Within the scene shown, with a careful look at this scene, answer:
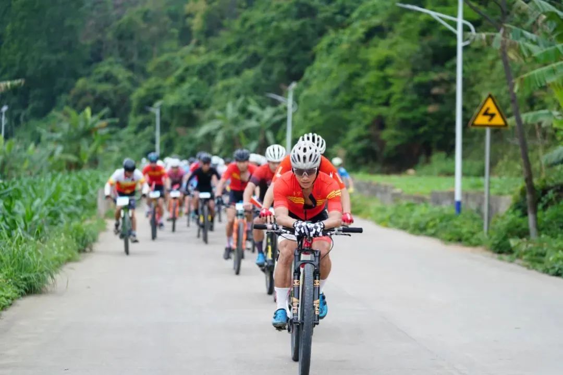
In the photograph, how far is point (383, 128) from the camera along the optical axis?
2461 inches

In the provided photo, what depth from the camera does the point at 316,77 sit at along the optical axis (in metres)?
72.9

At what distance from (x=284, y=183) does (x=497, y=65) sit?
35698mm

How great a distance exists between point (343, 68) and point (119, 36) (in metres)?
14.1

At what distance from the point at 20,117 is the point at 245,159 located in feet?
29.2

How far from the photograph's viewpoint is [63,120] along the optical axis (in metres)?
37.0

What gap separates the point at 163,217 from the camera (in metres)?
31.5

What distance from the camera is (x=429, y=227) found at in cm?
2461

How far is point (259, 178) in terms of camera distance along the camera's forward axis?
44.5 ft

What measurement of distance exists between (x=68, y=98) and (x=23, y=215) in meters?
19.2

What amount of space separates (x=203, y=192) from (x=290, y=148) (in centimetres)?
4696

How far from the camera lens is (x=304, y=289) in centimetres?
768

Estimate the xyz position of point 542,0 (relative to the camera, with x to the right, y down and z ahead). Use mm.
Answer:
(4391, -3145, 17156)

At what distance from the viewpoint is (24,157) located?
74.6 feet

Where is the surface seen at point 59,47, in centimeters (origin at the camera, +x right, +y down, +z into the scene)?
(-500, -315, 2292)

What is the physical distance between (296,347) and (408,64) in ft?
155

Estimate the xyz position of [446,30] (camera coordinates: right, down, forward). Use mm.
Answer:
(8882, -8461, 54875)

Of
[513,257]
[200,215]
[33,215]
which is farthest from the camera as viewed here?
[200,215]

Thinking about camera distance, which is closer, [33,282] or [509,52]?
[33,282]

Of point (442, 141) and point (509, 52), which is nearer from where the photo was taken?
point (509, 52)

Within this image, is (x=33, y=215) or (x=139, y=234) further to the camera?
(x=139, y=234)

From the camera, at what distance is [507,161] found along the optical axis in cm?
3250

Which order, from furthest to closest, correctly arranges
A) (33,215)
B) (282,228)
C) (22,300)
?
(33,215) → (22,300) → (282,228)
